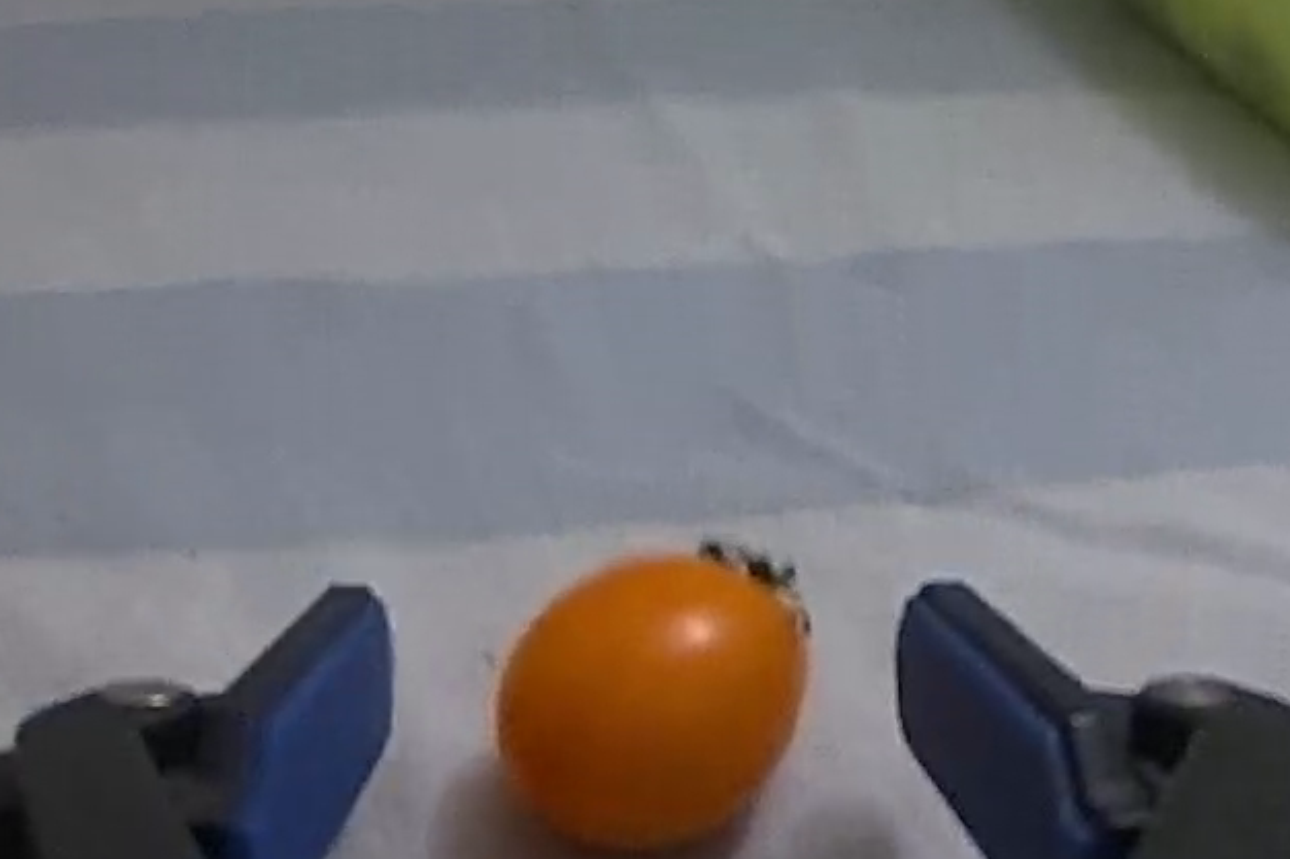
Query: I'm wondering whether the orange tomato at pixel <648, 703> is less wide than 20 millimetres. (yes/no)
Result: no
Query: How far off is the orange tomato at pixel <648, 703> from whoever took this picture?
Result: about 147 millimetres
